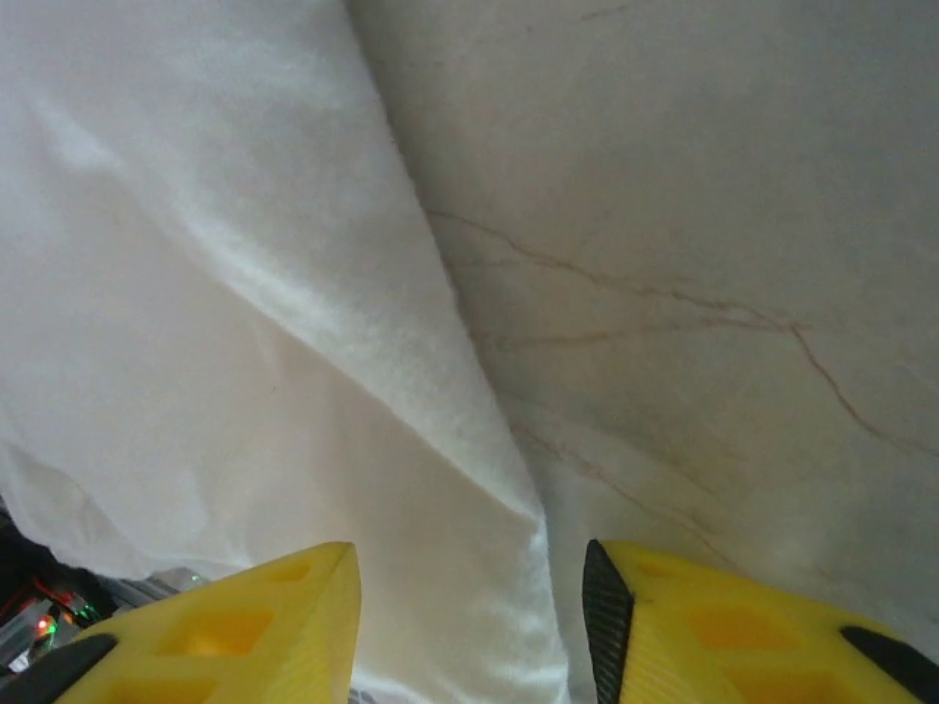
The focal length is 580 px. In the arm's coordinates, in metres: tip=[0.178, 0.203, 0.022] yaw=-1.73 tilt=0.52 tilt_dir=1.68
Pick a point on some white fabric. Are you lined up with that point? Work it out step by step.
White fabric: pixel (242, 382)
Where the gripper would land: (486, 548)
Error right in the image: about -0.056 m
Error up in the image: about 0.013 m
Image right, in the arm's axes = (cos(yaw), sin(yaw)) = (cos(-1.73), sin(-1.73)) = (-0.159, -0.987)
Image up, in the arm's axes = (-sin(yaw), cos(yaw)) = (0.987, -0.159)
Move = error right * image right + error up * image up = -0.056 * (-0.159, -0.987) + 0.013 * (0.987, -0.159) = (0.022, 0.053) m
Goal = tip + move = (0.178, 0.203) + (0.022, 0.053) = (0.200, 0.256) m
Distance to move = sqrt(0.022^2 + 0.053^2) = 0.057 m
Lined up (within 0.02 m)? 0.057 >= 0.02, so no
